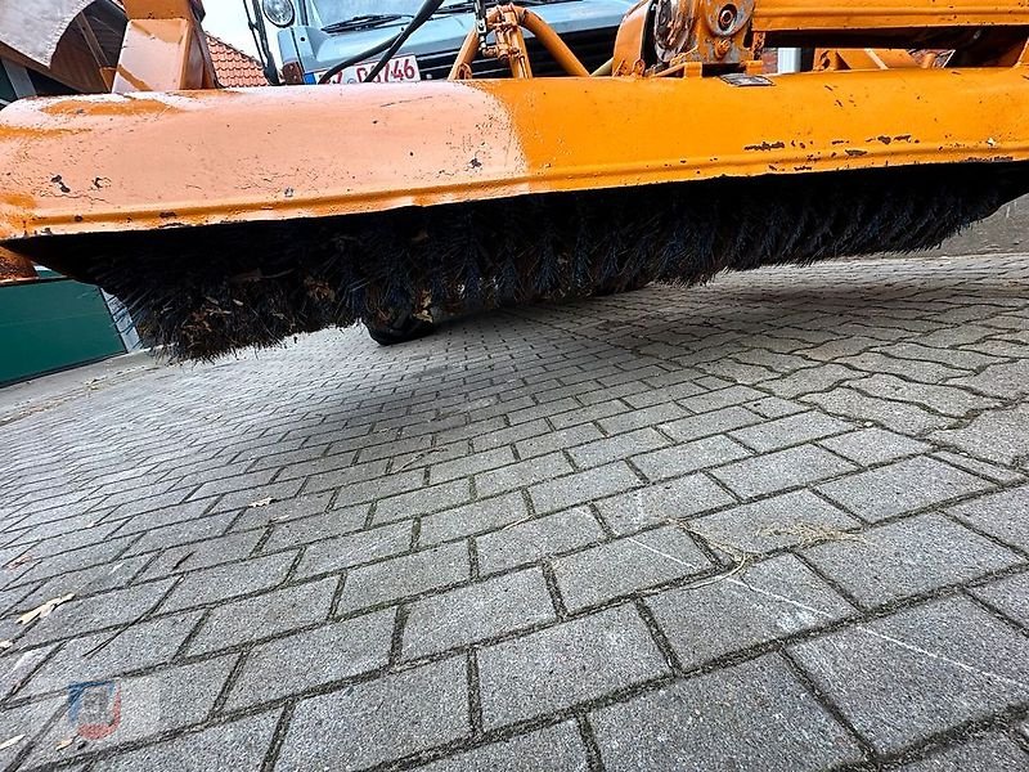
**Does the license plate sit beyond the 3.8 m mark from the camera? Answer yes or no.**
no

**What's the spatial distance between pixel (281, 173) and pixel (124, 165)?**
0.34 m

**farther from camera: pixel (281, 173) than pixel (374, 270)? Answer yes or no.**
no

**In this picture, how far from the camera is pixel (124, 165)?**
1.31 m

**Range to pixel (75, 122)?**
1.30 m

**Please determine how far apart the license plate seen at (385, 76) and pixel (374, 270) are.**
1.49 m

